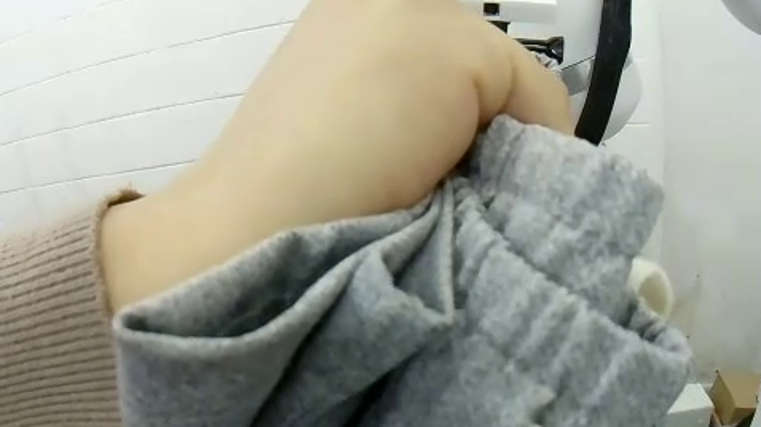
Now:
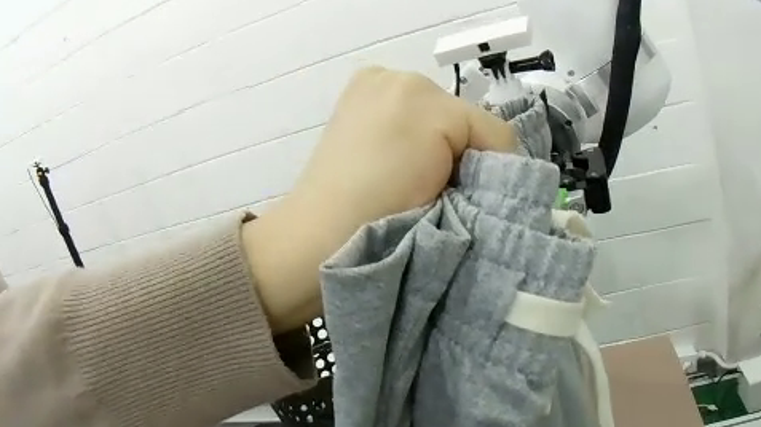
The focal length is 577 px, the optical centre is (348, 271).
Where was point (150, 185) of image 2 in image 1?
[73, 132]
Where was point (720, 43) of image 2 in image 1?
[684, 71]
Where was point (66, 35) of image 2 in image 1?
out of view
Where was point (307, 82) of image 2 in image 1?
[251, 45]
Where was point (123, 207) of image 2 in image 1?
[42, 152]
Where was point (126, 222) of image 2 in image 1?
[43, 168]
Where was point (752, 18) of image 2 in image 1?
[721, 52]
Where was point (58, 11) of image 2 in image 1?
out of view
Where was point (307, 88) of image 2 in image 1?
[250, 51]
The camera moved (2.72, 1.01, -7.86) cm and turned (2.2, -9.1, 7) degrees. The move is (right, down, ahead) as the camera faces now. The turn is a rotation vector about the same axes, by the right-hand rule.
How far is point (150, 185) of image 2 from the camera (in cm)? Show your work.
Same point in image 1: (73, 132)
Lens distortion: too large to triangulate
Depth by eye: about 208.3 cm
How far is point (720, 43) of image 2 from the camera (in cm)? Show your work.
Same point in image 1: (684, 71)
Lens distortion: too large to triangulate
Depth by eye: about 134.6 cm
